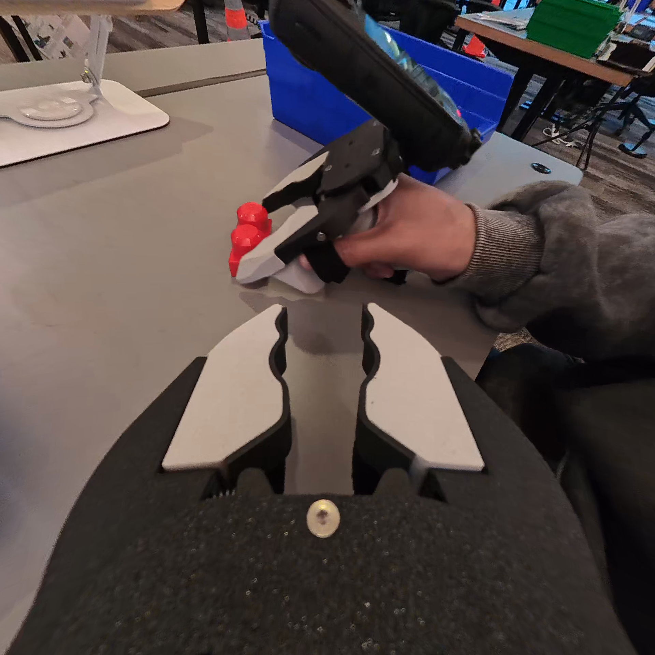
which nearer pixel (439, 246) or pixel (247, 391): pixel (247, 391)
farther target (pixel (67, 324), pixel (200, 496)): pixel (67, 324)
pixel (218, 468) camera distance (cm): 6.1
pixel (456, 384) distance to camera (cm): 8.2
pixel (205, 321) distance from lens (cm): 22.1
